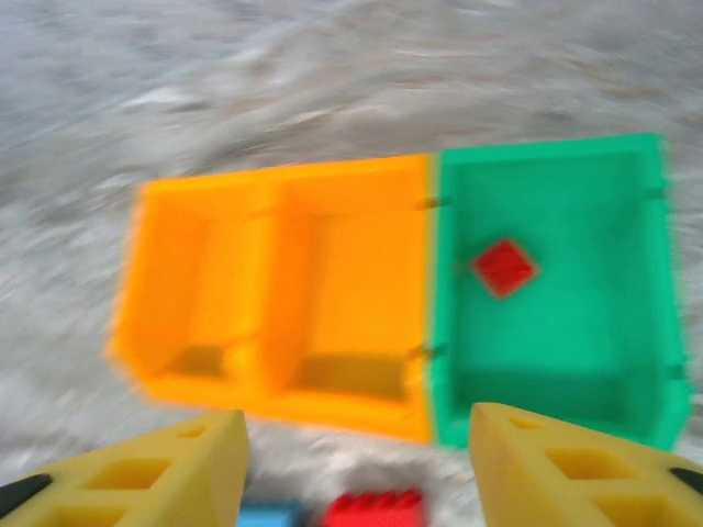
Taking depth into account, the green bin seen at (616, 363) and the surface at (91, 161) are 57.1 centimeters apart.
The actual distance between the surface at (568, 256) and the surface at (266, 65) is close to 34.8 centimeters.
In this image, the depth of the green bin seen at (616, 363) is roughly 26.7 centimeters.
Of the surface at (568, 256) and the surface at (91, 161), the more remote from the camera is the surface at (91, 161).
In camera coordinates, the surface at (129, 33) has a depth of 45.2 centimeters.
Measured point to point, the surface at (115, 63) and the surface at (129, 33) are 5.0 centimeters apart.
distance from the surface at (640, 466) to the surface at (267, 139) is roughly 40.9 centimeters
